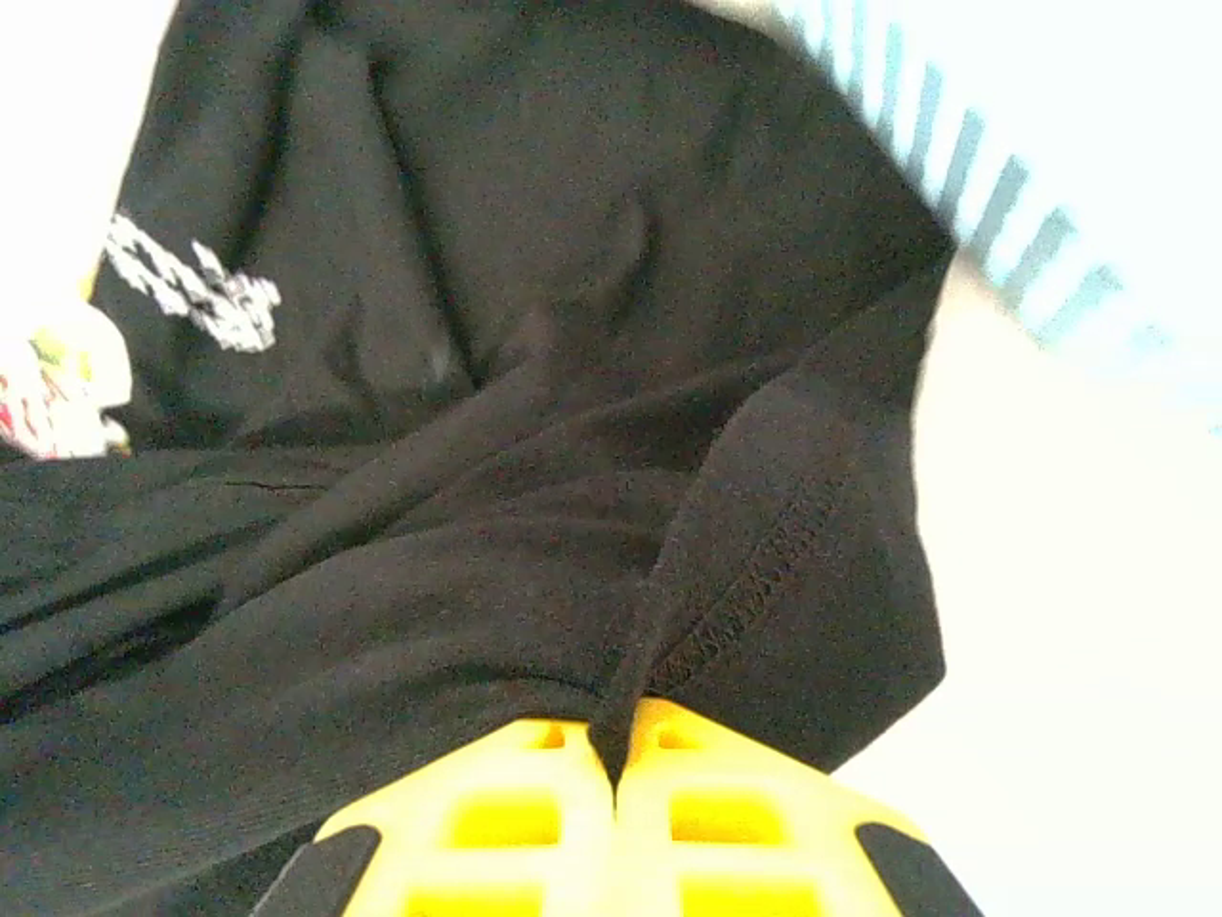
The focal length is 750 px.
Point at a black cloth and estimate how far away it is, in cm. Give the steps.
Location: (697, 300)
Edges: (134, 457), (907, 457)
Apparent size = 907 - 134 = 773 px
True size ≈ 24.5 cm
Depth = focal length * true size / apparent size = 750 * 24.5 / 773 = 23.8 cm
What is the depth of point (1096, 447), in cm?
20.6
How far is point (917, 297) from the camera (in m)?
0.216
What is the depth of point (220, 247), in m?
0.271
